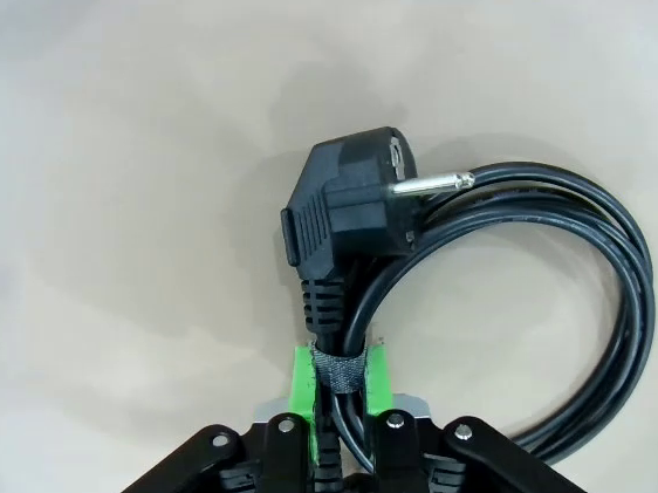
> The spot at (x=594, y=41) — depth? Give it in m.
Roughly 0.132 metres from the viewpoint.
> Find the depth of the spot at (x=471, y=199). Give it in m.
The depth is 0.139 metres.
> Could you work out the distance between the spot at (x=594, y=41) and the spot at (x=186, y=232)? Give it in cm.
roughly 17.4 centimetres
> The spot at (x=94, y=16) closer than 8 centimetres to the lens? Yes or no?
No.
